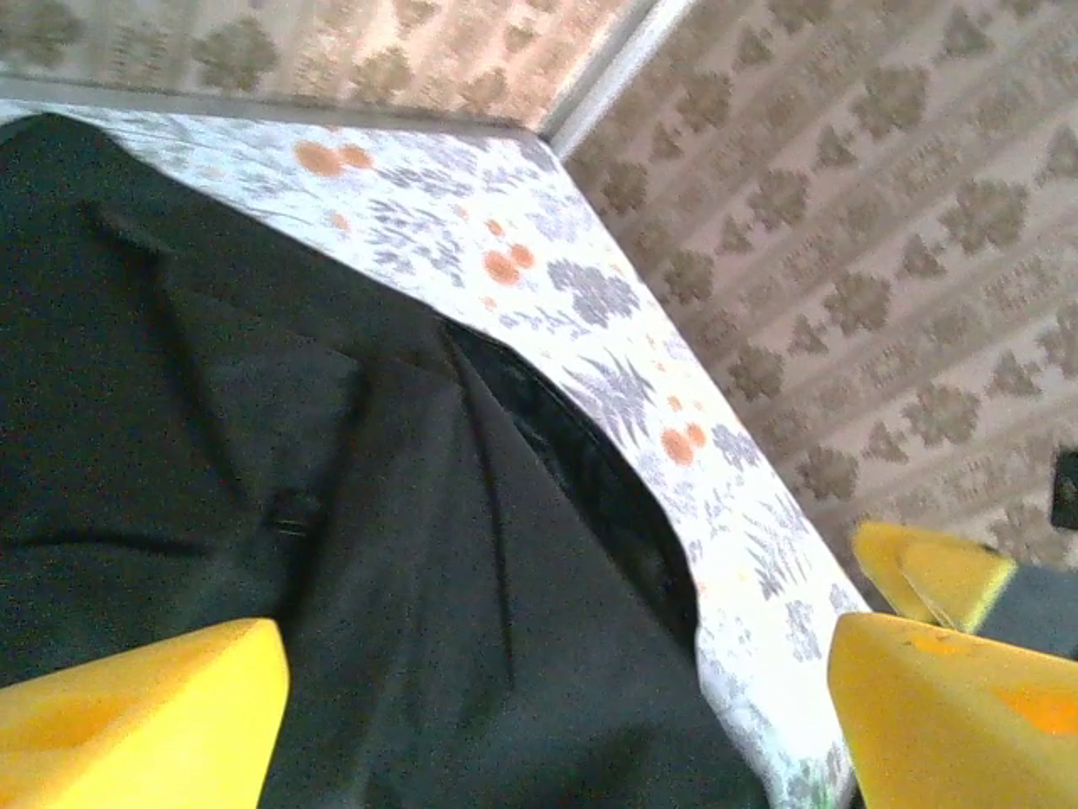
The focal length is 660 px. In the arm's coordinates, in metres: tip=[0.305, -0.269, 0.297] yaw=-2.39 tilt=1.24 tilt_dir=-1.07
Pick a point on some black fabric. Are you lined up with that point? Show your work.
Black fabric: at (248, 430)
Where the gripper would land, going straight down: (257, 803)
Offset right in the picture ≈ -0.037 m
Offset up in the picture ≈ 0.125 m
Picture right, in the arm's axes = (cos(yaw), sin(yaw)) = (cos(-2.39), sin(-2.39)) = (-0.731, -0.683)
Picture up, in the arm's axes = (-sin(yaw), cos(yaw)) = (0.683, -0.731)
Move = offset right * picture right + offset up * picture up = -0.037 * (-0.731, -0.683) + 0.125 * (0.683, -0.731) = (0.112, -0.066) m
Target = tip + move = (0.305, -0.269) + (0.112, -0.066) = (0.417, -0.335) m
Distance to move = sqrt(0.112^2 + (-0.066)^2) = 0.130 m
Lined up (within 0.02 m)? 0.130 >= 0.02, so no
